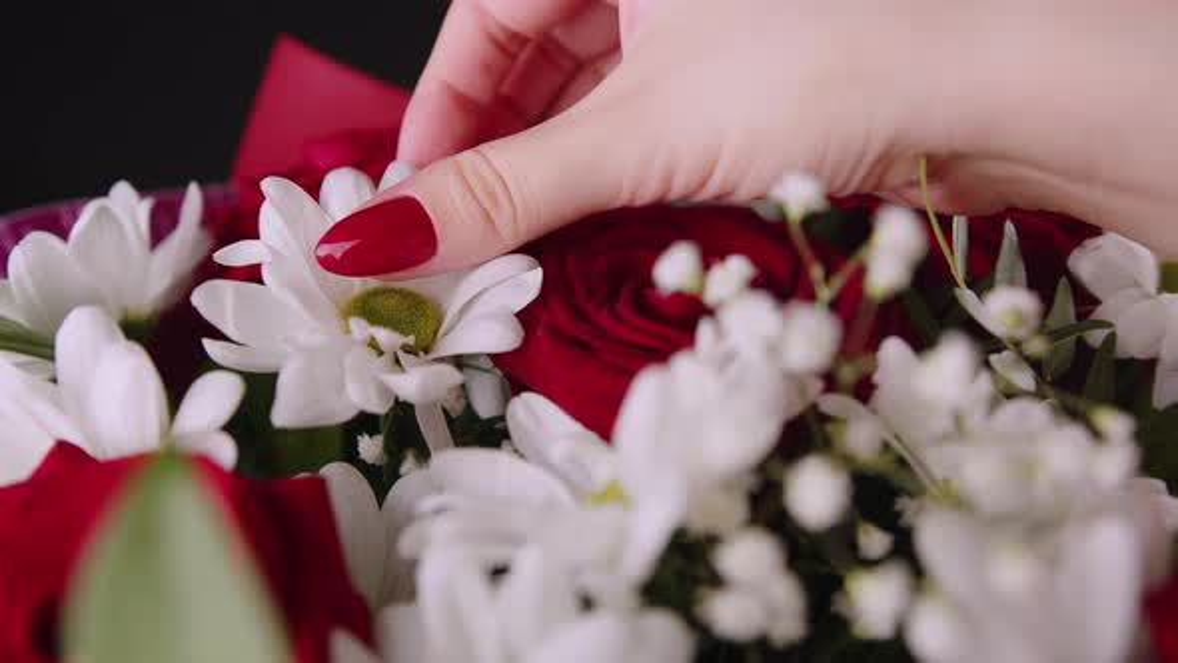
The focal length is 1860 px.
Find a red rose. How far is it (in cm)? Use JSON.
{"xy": [627, 306], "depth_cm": 28.5}
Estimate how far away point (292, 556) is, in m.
0.240
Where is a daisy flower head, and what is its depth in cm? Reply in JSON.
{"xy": [352, 316], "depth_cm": 30.9}
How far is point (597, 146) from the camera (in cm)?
30.6
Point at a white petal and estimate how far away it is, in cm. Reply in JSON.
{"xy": [358, 530], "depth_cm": 27.0}
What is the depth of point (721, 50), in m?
0.307
